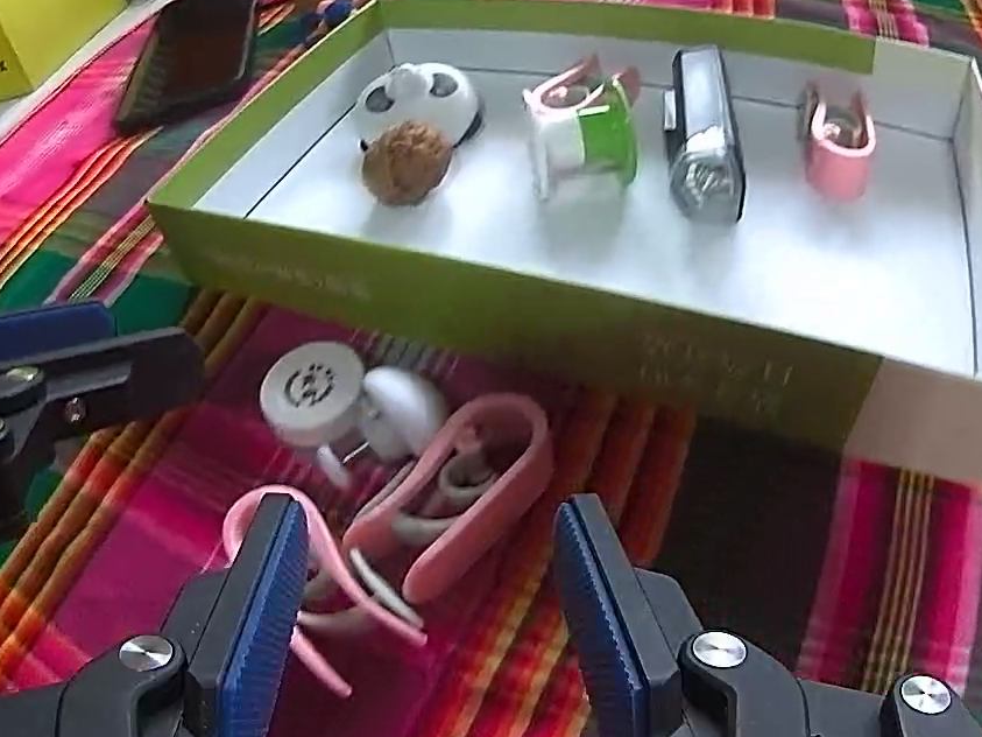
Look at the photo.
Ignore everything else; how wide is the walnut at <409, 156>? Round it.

About 1 inch across.

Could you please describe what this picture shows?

A robotic gripper is positioned above a colourful striped cloth on which pink clips and a white object lie beside a shallow box holding several small items.

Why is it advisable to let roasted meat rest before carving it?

Resting allows the meat to retain more of its juices when it is cut.

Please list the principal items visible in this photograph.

Box, pink clips, panda-like object, brown ball, flashlight-like object, gripper, phone-like object, striped cloth

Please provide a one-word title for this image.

Sorting

